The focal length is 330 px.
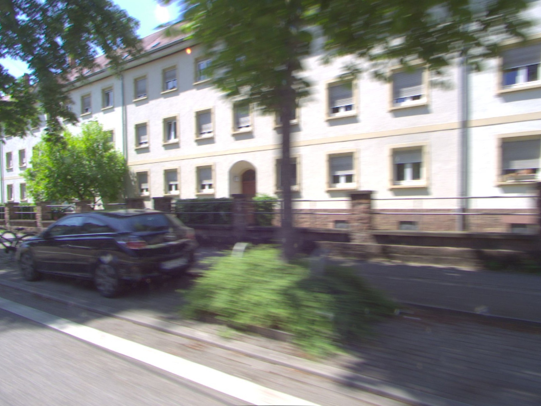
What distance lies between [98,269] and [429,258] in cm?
644

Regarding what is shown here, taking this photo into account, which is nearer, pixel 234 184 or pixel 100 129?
pixel 234 184

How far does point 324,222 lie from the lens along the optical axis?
14842 mm

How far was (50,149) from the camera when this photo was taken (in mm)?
18768

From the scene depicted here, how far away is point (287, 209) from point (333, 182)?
35.9 ft

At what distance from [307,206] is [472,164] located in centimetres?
666

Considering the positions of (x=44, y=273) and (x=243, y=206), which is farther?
(x=243, y=206)

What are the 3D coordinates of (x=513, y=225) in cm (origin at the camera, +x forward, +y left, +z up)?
(1124, -828, -74)

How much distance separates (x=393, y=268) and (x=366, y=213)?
5.00 feet

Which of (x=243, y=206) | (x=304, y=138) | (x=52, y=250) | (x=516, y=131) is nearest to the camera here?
(x=52, y=250)

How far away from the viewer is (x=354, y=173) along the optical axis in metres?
14.2

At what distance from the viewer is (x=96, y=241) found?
563 cm

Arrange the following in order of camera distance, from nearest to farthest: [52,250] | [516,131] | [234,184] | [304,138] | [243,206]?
[52,250] → [243,206] → [516,131] → [304,138] → [234,184]

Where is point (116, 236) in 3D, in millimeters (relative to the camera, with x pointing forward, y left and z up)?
(5470, 2528, -534)

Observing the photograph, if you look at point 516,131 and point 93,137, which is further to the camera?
point 93,137

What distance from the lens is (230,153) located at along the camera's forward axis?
58.2 feet

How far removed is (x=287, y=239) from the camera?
453 centimetres

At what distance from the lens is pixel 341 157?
14.6 m

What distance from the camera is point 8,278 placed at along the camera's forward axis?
22.5 feet

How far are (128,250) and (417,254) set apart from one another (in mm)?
5774

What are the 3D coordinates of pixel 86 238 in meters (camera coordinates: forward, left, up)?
(5.80, 3.21, -0.59)

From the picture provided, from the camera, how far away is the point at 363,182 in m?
13.9

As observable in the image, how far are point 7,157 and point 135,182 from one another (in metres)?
20.0
